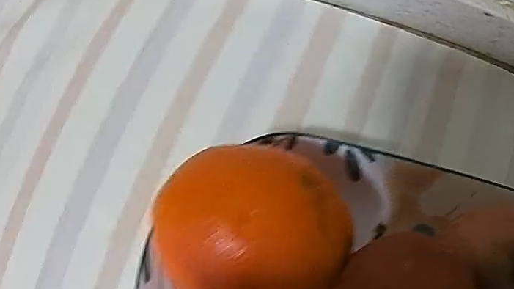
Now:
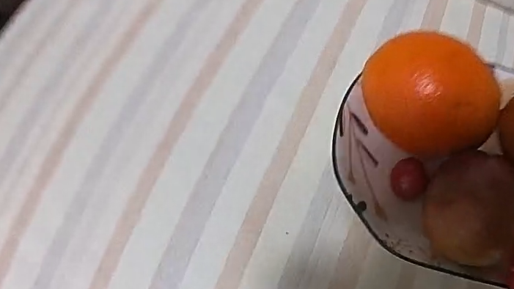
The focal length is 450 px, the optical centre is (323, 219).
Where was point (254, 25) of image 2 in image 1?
[85, 99]
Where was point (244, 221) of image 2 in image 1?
out of view
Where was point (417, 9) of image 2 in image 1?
[295, 45]
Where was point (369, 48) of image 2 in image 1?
[217, 123]
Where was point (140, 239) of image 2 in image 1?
out of view
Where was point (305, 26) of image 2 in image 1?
[141, 95]
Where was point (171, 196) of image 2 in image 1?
out of view
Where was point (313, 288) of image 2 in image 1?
out of view
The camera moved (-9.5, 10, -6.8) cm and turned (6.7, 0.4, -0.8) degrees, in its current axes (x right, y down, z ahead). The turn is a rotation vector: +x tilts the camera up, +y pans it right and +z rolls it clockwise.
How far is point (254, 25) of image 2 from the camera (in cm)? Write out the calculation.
In image 1: (85, 99)
Lens distortion: too large to triangulate
Depth by eye ≈ 31.6 cm
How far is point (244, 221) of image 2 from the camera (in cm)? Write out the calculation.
In image 1: out of view, so can't triangulate
Depth by eye ≈ 27.0 cm
